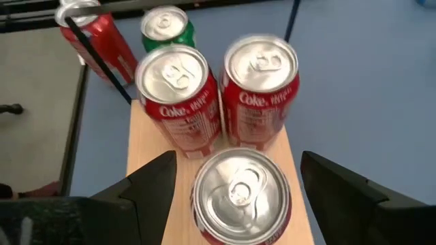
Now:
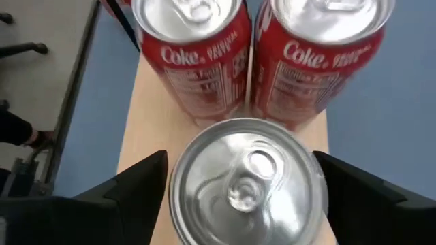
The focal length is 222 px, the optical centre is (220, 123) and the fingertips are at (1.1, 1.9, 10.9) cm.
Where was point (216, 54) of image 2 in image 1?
[196, 106]
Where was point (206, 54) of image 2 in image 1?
[190, 107]
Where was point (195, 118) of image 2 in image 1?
[185, 151]
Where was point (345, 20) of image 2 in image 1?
[273, 75]
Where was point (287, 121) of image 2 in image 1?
[256, 143]
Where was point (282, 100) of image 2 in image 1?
[247, 128]
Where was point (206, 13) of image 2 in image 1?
[187, 82]
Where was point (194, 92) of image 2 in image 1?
[184, 133]
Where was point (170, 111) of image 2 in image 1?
[164, 148]
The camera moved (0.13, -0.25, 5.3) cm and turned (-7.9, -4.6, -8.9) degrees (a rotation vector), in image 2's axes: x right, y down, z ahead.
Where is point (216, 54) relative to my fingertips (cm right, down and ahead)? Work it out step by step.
In image 1: (196, 106)
Lens distortion: small
Without the rotation = (196, 106) rotated by (7.9, 4.6, 8.9) degrees = (219, 73)
Disparity in y = 73 − 54 = 19 px
Pixels from centre = 73 − 123 = -50 px
Depth = (focal length × move down − pixels from centre × move ahead) ÷ disparity = (222 × (-0.25) − (-50) × 5.3) ÷ 19 = (-55.5 − (-265)) ÷ 19 = 209.5 ÷ 19 = 11.0 cm
Right of the camera = (x − centre x) × depth ÷ focal length = (216 − 220) × 11.0 ÷ 222 = -0.2 cm
Down from the camera = (y − centre y) × depth ÷ focal length = (54 − 123) × 11.0 ÷ 222 = -3.4 cm
Offset = (right, down, depth) − fingertips = (-0.2, -3.4, 11.0) − (1.1, 1.9, 10.9) = (-1.3, -5.3, 0.1) cm
Between the fingers? no
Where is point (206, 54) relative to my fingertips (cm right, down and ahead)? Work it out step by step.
In image 1: (190, 107)
Lens distortion: small
Without the rotation = (190, 107) rotated by (7.9, 4.6, 8.9) degrees = (213, 73)
Disparity in y = 73 − 54 = 19 px
Pixels from centre = 73 − 123 = -50 px
Depth = (focal length × move down − pixels from centre × move ahead) ÷ disparity = (222 × (-0.25) − (-50) × 5.3) ÷ 19 = (-55.5 − (-265)) ÷ 19 = 209.5 ÷ 19 = 11.0 cm
Right of the camera = (x − centre x) × depth ÷ focal length = (206 − 220) × 11.0 ÷ 222 = -0.7 cm
Down from the camera = (y − centre y) × depth ÷ focal length = (54 − 123) × 11.0 ÷ 222 = -3.4 cm
Offset = (right, down, depth) − fingertips = (-0.7, -3.4, 11.0) − (1.1, 1.9, 10.9) = (-1.8, -5.3, 0.1) cm
Between the fingers? no
